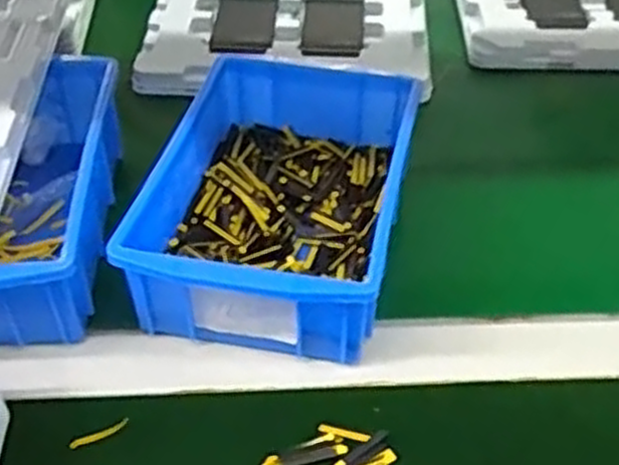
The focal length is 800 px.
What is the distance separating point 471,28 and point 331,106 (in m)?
0.19

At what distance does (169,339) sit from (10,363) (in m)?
0.08

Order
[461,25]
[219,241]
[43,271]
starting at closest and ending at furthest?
[43,271], [219,241], [461,25]

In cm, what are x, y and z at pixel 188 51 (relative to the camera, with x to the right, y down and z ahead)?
(-9.2, -13.7, 62.4)

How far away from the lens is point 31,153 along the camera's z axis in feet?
1.71

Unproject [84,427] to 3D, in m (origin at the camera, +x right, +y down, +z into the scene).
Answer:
(-0.110, 0.096, 0.392)

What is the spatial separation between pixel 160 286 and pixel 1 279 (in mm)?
75

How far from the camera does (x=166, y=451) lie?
0.38 meters

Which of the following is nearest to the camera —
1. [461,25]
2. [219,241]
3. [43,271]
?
[43,271]

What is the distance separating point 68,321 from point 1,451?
2.87 inches

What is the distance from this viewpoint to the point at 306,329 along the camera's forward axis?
40.4 cm

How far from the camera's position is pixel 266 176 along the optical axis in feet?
1.67

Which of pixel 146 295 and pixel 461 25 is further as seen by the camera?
pixel 461 25

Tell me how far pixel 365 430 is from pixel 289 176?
183mm

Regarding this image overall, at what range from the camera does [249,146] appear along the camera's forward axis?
0.54 metres

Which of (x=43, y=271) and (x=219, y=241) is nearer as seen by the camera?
(x=43, y=271)

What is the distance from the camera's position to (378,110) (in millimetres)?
524

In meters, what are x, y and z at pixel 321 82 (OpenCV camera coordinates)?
(0.008, -0.096, 0.524)

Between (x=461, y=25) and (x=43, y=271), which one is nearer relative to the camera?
(x=43, y=271)

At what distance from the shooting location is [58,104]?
52.5cm

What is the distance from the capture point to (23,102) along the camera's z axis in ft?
1.55

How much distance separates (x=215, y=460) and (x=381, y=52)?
14.46 inches

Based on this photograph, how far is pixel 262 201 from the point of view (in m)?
0.49
